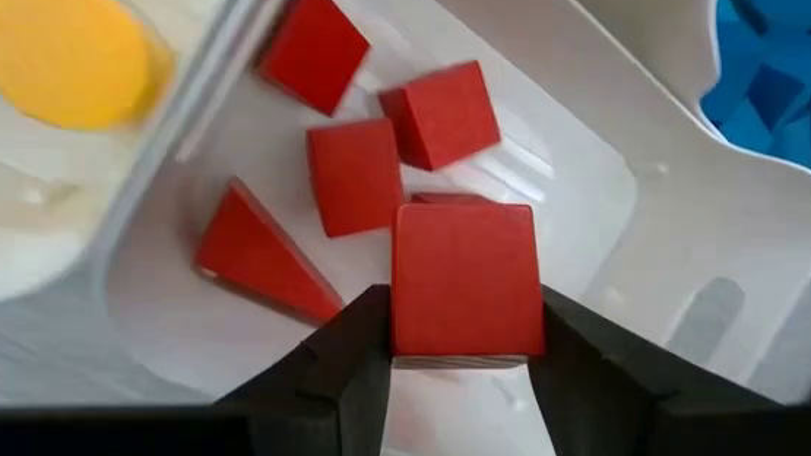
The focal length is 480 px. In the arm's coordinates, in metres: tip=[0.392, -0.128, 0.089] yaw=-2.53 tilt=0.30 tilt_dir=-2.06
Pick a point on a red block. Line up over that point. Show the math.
Red block: at (466, 282)
Spot straight below the gripper: (459, 310)
Offset right in the image ≈ -0.003 m
Offset up in the image ≈ 0.012 m
Image right, in the arm's axes = (cos(yaw), sin(yaw)) = (cos(-2.53), sin(-2.53)) = (-0.819, -0.574)
Image up, in the arm's axes = (-sin(yaw), cos(yaw)) = (0.574, -0.819)
Move = offset right × image right + offset up × image up = -0.003 × (-0.819, -0.574) + 0.012 × (0.574, -0.819) = (0.009, -0.008) m
New position = tip + move = (0.392, -0.128) + (0.009, -0.008) = (0.401, -0.136) m
Distance to move = √(0.009² + (-0.008)²) = 0.012 m
Lined up already (within 0.02 m)? 0.012 < 0.02, so yes
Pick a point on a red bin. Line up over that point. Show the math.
Red bin: at (586, 199)
Spot straight below the gripper: (459, 310)
Offset right in the image ≈ 0.100 m
Offset up in the image ≈ 0.007 m
Image right, in the arm's axes = (cos(yaw), sin(yaw)) = (cos(-2.53), sin(-2.53)) = (-0.819, -0.574)
Image up, in the arm's axes = (-sin(yaw), cos(yaw)) = (0.574, -0.819)
Move = offset right × image right + offset up × image up = 0.100 × (-0.819, -0.574) + 0.007 × (0.574, -0.819) = (-0.078, -0.063) m
New position = tip + move = (0.392, -0.128) + (-0.078, -0.063) = (0.314, -0.191) m
Distance to move = √((-0.078)² + (-0.063)²) = 0.100 m
Lined up already (within 0.02 m)? 0.100 ≥ 0.02, so no
